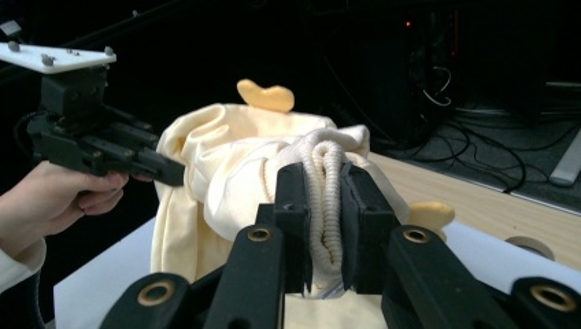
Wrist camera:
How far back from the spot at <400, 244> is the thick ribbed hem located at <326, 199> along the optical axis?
about 0.03m
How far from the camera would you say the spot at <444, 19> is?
about 1.51m
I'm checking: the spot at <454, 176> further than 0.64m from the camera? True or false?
true
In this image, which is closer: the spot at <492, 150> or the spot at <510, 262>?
the spot at <510, 262>
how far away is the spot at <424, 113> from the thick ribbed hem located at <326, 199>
about 1.71m
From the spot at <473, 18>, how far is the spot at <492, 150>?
about 0.65m
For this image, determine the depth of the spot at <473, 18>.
about 1.44m
